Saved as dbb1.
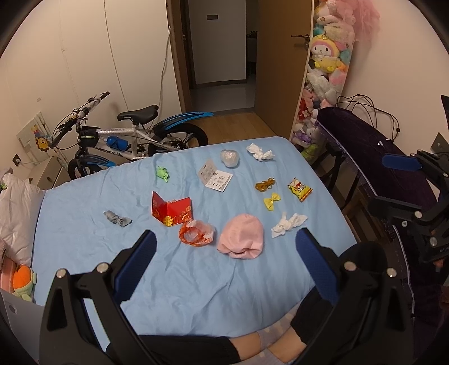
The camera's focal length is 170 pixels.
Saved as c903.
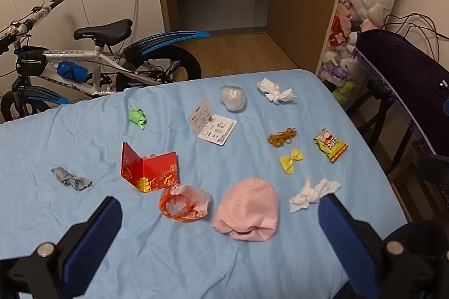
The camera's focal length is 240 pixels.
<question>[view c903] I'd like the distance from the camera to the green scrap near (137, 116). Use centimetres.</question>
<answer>62</answer>
